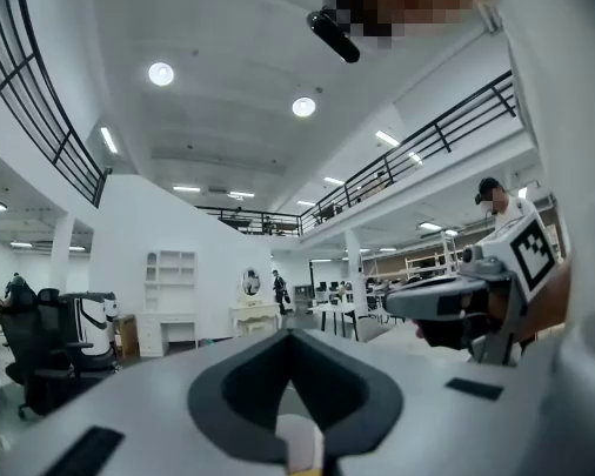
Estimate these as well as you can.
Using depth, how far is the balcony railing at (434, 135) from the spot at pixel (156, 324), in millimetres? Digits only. 5886
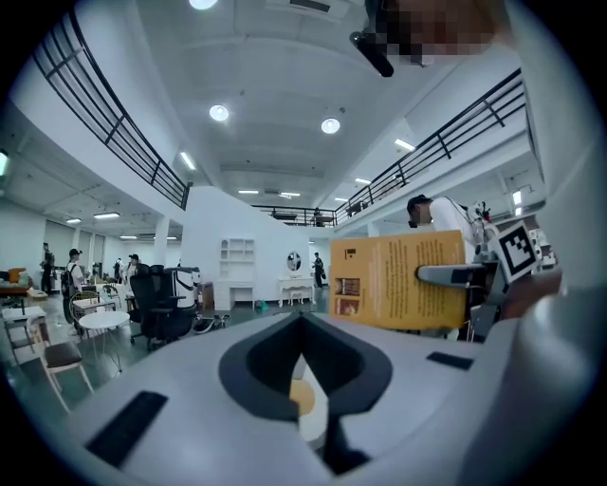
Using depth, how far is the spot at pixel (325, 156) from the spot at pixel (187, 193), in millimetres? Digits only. 5592
